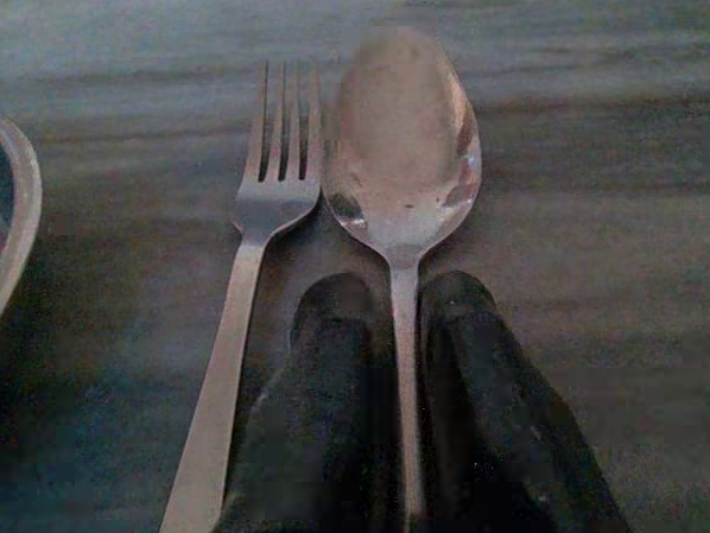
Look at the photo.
distance from camera to the point at [560, 186]? Report lengths in centimetres. -> 11.8
From where the camera is, is the point at [321, 37] the more distant one compared to the point at [426, 64]? -> Yes.
Which is more close to camera, the point at [216, 331] or the point at [309, 49]? -> point at [216, 331]
How far off is the point at [644, 476] from whoever took this picture? Report lengths in centimetres. -> 8.0
What is the distance between the camera and the point at [575, 145]? Report lengths in centimetres. -> 12.5
What's the spatial distance between the point at [216, 331] and the point at [575, 145]? Report lengths in centimetres. -> 10.0
If you stretched a string from the point at [426, 64] straight to the point at [560, 186], how long would it be? Report lengths in centimetres. -> 5.1
How far is the point at [309, 49] from the point at [321, 37]? Report lengths in centimetres. -> 0.9
